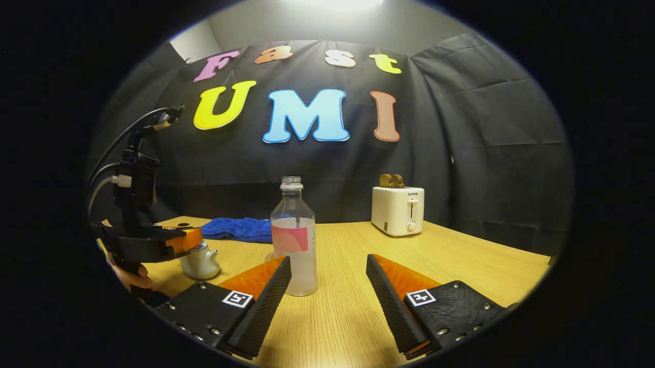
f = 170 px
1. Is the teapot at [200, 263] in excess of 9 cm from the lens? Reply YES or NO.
YES
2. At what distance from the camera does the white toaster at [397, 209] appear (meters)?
0.427 m
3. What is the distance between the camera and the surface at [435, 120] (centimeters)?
65.1 cm
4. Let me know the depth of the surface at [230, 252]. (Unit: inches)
12.6 in
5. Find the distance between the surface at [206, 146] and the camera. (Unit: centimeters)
61.1 cm
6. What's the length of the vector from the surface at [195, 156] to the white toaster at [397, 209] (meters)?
0.899 m
